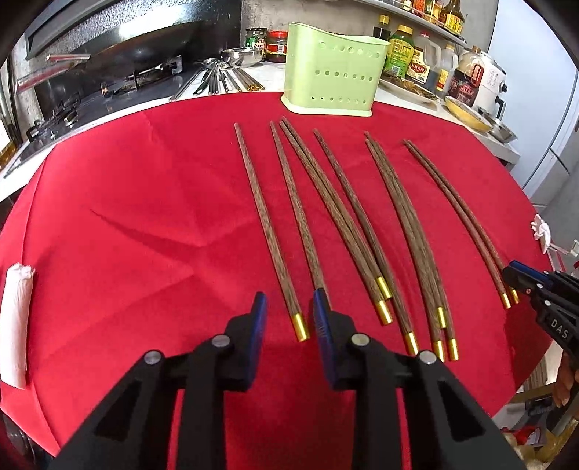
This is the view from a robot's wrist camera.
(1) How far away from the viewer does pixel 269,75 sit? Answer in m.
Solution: 0.447 meters
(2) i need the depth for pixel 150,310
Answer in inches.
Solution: 4.7 inches
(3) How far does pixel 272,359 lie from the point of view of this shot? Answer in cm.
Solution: 11.1 centimeters
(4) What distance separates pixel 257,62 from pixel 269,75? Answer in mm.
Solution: 134 millimeters
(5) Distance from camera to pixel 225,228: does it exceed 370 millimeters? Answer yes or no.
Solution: no
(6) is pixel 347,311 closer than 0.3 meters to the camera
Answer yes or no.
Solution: yes
